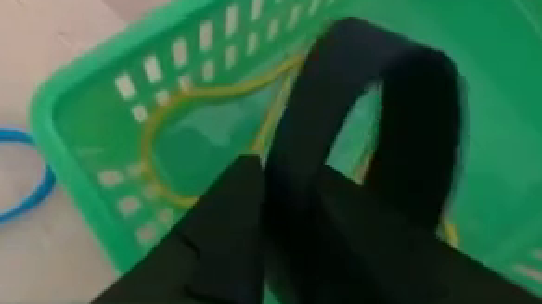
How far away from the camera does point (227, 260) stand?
0.07 metres

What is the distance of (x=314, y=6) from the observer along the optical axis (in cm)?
16.6

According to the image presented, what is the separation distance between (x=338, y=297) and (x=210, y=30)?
7.3 cm

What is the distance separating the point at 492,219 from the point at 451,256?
0.12 metres

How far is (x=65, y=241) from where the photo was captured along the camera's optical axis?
16.7cm

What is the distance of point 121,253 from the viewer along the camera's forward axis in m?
0.11

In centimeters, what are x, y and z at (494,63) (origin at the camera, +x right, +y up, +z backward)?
(6.9, 2.8, -19.1)

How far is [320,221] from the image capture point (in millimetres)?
89

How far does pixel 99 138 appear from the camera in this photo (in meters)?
0.14

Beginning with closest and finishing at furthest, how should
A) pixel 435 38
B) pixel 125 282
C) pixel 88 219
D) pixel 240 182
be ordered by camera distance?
pixel 125 282
pixel 240 182
pixel 88 219
pixel 435 38

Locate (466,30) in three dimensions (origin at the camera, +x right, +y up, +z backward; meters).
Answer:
(0.061, 0.038, -0.190)

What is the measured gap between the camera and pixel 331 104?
0.342ft

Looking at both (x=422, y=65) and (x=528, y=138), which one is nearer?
(x=422, y=65)

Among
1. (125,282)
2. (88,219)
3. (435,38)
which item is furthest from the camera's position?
(435,38)

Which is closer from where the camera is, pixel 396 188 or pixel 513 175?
pixel 396 188

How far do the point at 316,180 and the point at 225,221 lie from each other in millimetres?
22

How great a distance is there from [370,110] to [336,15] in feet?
0.10

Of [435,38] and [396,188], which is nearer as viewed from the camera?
[396,188]

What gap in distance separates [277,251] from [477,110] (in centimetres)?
11.1

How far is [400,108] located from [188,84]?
56 millimetres

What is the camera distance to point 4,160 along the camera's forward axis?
0.541 ft

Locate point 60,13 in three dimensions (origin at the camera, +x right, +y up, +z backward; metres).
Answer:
(-0.062, 0.040, -0.170)

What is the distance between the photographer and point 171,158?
17.1 cm
